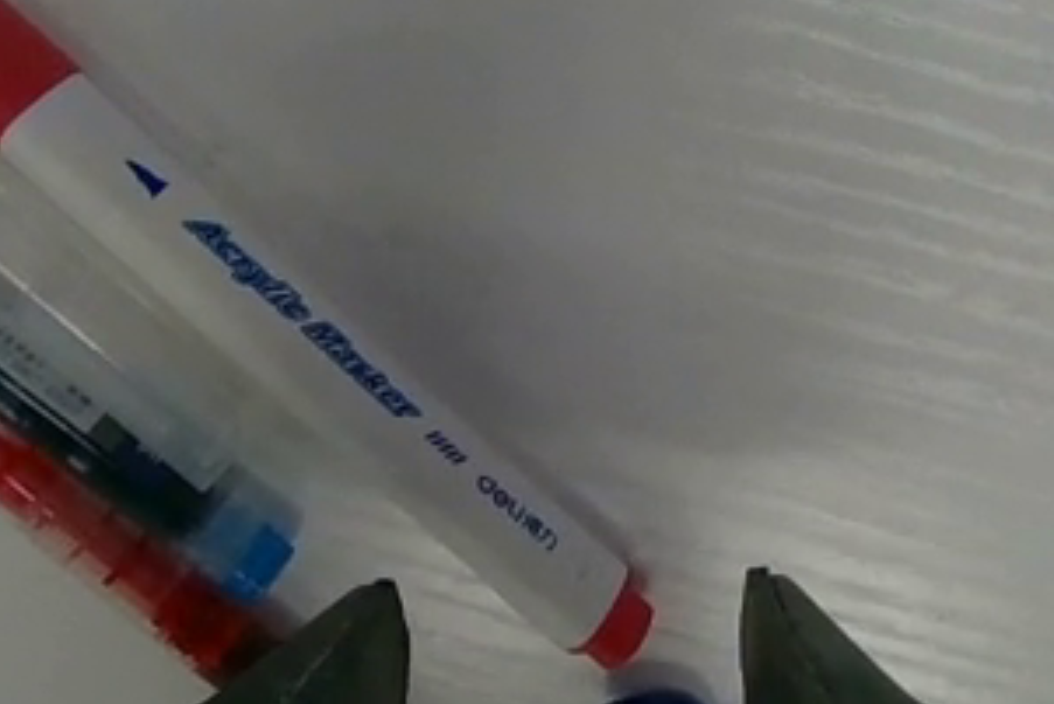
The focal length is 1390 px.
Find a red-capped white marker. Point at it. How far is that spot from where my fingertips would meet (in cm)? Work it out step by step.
Where the fingertips would meet: at (571, 605), depth ~ 14.9 cm
Red-capped white marker: at (8, 82), depth ~ 14.9 cm
Ahead = object depth - fingertip depth = 14.9 - 14.9 = 0.0 cm
Right of the fingertips ~ -6.1 cm
Down from the fingertips ~ -5.6 cm
Straight-line distance = sqrt(ahead**2 + right**2 + down**2) = sqrt(0.0**2 + (-6.1)**2 + (-5.6)**2) = 8.3 cm
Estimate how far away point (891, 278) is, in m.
0.16
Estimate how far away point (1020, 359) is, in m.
0.17
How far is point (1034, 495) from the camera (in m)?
0.17
